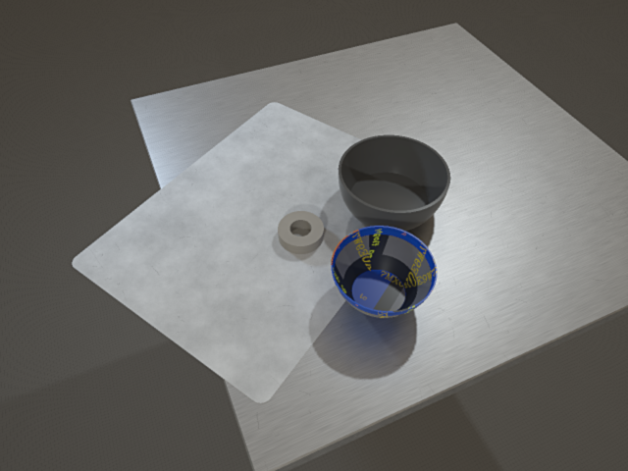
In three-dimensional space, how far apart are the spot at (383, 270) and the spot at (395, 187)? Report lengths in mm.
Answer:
165 mm
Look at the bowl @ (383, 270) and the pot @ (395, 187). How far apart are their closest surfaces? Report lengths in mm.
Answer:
24 mm
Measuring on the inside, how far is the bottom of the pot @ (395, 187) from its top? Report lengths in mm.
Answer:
62 mm
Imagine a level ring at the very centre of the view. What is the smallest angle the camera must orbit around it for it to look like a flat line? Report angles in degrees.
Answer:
51 degrees
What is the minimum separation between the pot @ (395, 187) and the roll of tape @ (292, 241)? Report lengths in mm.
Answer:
44 mm
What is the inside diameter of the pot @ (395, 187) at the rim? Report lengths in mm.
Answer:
156 mm
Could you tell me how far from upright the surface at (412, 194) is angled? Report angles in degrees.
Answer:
90 degrees
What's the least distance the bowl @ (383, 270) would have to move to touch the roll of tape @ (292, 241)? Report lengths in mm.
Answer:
59 mm
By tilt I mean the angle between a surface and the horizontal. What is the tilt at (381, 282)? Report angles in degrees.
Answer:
0 degrees
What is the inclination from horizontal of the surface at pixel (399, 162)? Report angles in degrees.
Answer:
69 degrees
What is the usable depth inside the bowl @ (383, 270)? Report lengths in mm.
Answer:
60 mm
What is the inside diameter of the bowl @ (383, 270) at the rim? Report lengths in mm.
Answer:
130 mm
